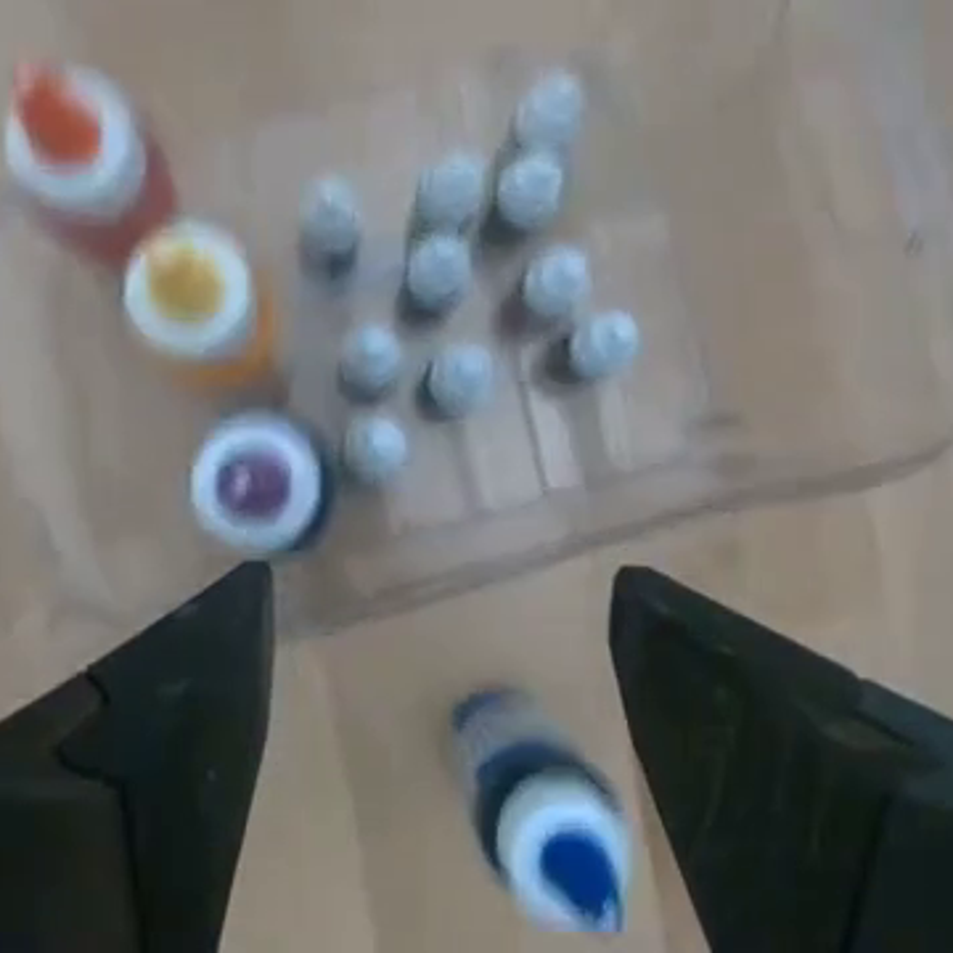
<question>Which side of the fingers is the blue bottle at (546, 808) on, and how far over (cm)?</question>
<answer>right 2.7cm</answer>
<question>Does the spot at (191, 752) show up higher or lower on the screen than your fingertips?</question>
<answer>lower</answer>
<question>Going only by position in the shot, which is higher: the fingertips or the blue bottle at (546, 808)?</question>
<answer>the fingertips</answer>
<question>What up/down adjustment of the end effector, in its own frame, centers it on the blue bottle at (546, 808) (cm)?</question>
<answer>down 7.9cm</answer>
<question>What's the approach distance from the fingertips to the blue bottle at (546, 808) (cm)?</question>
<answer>about 5.6cm</answer>
